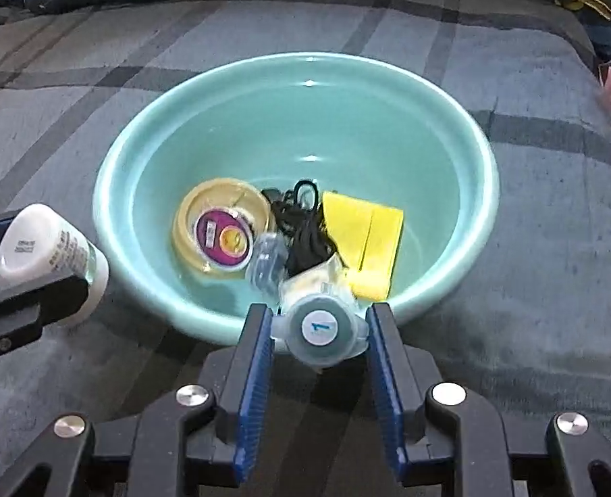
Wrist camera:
the small teal-capped container at x=324, y=327 to point x=395, y=394 straight line	3.8 centimeters
